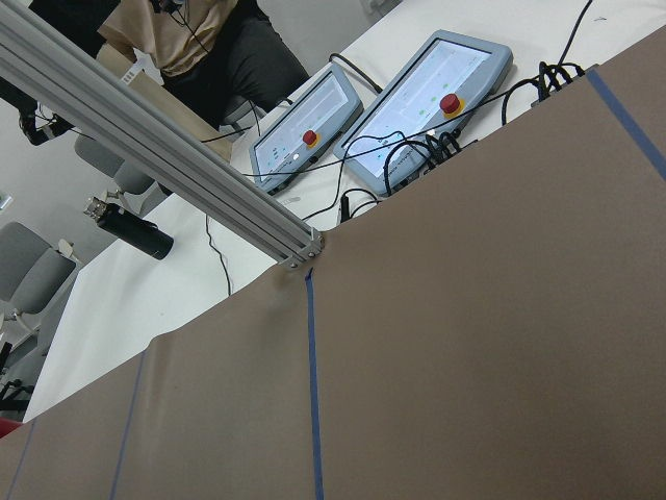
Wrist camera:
> Depth to pixel x=34, y=258, please.
A: 562.6 cm
B: 1155.5 cm
C: 133.4 cm
D: 273.9 cm
D
> What distance is pixel x=211, y=320 from the camera at?
A: 134.0 cm
B: 76.1 cm
B
> Range to pixel x=480, y=385?
A: 84.4 cm
B: 170.7 cm
C: 20.7 cm
D: 41.8 cm
D
> Need depth of pixel x=514, y=42 from the camera.
A: 140.3 cm
B: 77.3 cm
B
> Judging by depth only, is pixel x=230, y=343 nearer to the viewer than pixel x=586, y=328?
A: Yes
B: No
B
> Estimate the distance that separates pixel x=230, y=343 and pixel x=480, y=385.
A: 6.7 cm
B: 12.1 cm
C: 21.8 cm
D: 39.3 cm
D
> Estimate depth: pixel x=286, y=65.
A: 250.3 cm
B: 444.6 cm
C: 140.9 cm
C
